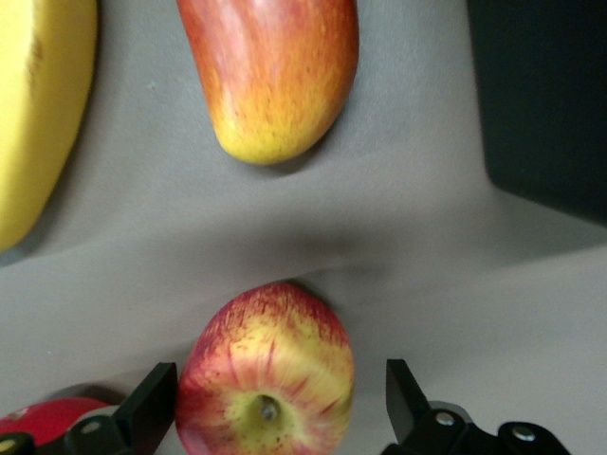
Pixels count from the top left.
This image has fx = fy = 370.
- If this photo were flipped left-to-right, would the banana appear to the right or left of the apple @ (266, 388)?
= right
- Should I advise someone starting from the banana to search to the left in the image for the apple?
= no
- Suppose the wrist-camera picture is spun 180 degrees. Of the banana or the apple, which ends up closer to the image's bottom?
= the banana
